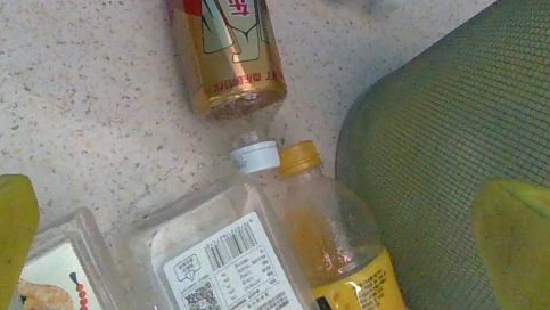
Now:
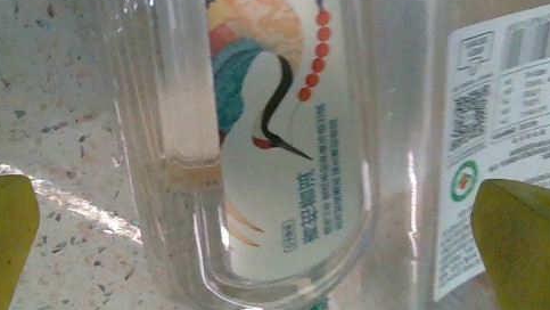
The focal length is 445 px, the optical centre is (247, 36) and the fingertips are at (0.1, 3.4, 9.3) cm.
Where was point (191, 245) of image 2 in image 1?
out of view
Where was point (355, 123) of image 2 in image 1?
out of view
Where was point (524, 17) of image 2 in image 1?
[213, 238]
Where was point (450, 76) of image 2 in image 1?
[174, 287]
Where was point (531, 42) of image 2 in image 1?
[227, 248]
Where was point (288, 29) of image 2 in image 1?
[63, 298]
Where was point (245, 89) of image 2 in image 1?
out of view
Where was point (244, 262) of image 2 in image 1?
out of view
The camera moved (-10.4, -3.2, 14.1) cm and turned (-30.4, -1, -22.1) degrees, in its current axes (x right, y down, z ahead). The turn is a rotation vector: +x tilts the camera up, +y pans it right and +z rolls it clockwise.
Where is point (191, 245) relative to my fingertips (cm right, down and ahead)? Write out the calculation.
Same point in image 1: out of view, so can't triangulate
Depth by eye ≈ 9.3 cm
Right of the camera = (x - centre x) * depth / focal length = (191 - 247) * 9.3 / 445 = -1.2 cm
Down from the camera = (y - centre y) * depth / focal length = (245 - 36) * 9.3 / 445 = 4.4 cm
From the fingertips = (right, down, depth) - fingertips = (-1.2, 4.4, 9.3) - (0.1, 3.4, 9.3) = (-1.3, 1.0, 0.0) cm
Is that point where the fingertips would close? yes
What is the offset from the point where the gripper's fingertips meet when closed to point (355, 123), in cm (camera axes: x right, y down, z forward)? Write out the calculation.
Same point in image 1: out of view, so can't triangulate
Depth by eye ≈ 9.5 cm
Right of the camera = (x - centre x) * depth / focal length = (355 - 247) * 9.5 / 445 = 2.3 cm
Down from the camera = (y - centre y) * depth / focal length = (123 - 36) * 9.5 / 445 = 1.9 cm
From the fingertips = (right, down, depth) - fingertips = (2.3, 1.9, 9.5) - (0.1, 3.4, 9.3) = (2.2, -1.5, 0.2) cm
Is that point where the fingertips would close? maybe
